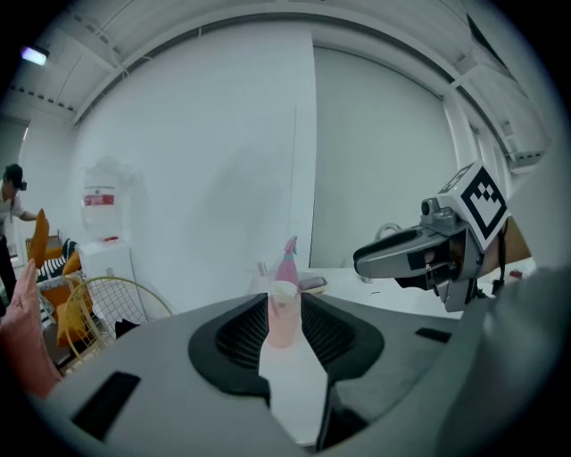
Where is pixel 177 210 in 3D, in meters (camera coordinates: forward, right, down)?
(0.542, -0.515, -0.086)

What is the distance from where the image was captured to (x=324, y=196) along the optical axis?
2.258 ft

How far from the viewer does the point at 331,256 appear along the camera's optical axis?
713 millimetres

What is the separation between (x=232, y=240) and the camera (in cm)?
55.2

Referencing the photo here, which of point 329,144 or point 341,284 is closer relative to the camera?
point 341,284

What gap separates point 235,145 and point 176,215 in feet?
1.42

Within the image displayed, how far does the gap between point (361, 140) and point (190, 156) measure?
94.4 centimetres

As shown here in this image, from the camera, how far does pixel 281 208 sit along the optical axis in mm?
540

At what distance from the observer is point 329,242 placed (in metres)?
0.71

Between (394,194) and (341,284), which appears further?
(394,194)

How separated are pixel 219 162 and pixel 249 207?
0.25m

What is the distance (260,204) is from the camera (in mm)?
540

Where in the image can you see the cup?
[282,315]

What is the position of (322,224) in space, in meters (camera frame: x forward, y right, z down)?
(0.699, 0.194, -0.020)

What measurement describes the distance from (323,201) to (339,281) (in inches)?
15.92

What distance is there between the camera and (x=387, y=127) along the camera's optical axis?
0.66m

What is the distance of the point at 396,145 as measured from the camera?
2.203ft
